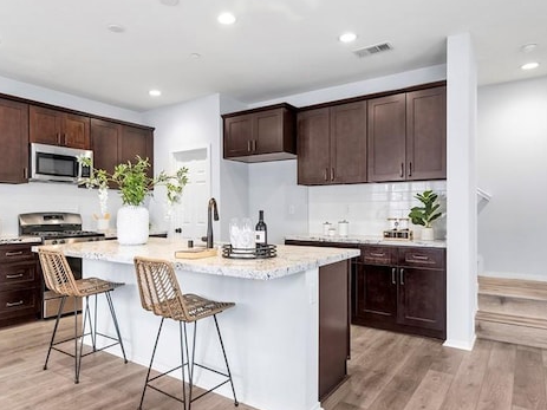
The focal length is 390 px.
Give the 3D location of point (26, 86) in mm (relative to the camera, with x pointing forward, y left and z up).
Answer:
(4674, 3032, 1448)

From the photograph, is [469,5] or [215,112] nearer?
[469,5]

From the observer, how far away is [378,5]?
309 centimetres

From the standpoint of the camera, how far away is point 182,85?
16.2 ft

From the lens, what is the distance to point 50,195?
4.96 metres

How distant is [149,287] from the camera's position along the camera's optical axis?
2.22 m

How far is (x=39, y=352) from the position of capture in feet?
10.7

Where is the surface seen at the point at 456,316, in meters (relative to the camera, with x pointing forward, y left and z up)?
(3.57, -1.65, -1.01)

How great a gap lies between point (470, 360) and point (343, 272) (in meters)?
1.42

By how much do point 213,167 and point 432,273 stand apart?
3.06 metres

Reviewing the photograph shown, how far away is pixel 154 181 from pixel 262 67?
193 cm

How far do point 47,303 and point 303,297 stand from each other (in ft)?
11.4

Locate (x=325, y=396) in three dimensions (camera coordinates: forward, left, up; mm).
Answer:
(2509, -335, -1246)

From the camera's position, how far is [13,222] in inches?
179

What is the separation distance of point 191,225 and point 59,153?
197 cm

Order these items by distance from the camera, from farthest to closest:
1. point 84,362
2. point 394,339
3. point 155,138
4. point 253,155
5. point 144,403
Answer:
point 155,138
point 253,155
point 394,339
point 84,362
point 144,403

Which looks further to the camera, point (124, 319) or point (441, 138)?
point (441, 138)

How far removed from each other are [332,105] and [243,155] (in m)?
1.29

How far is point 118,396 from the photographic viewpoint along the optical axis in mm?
2511

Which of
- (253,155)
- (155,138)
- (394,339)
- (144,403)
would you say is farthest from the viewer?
(155,138)

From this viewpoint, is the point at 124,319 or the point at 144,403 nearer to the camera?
the point at 144,403

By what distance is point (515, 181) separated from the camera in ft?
16.2

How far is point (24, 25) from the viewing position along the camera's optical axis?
127 inches
